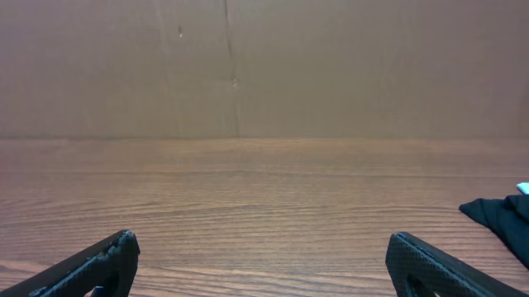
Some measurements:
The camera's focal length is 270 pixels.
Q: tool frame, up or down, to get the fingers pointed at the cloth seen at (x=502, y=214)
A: Down
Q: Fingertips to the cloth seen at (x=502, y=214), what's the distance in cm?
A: Approximately 39.3 centimetres
